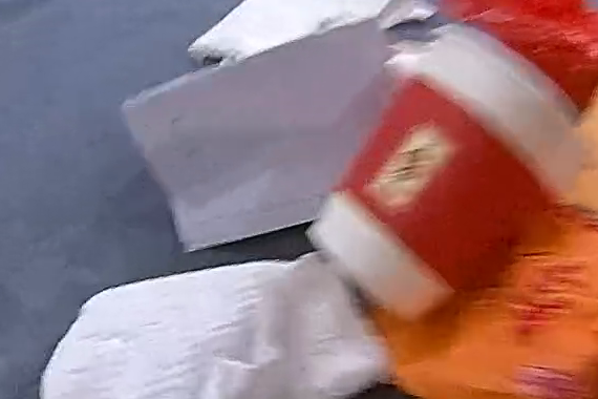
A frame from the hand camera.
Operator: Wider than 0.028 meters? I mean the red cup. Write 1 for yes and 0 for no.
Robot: 1
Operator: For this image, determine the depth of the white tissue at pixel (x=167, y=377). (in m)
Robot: 0.209
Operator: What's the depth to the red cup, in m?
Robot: 0.193
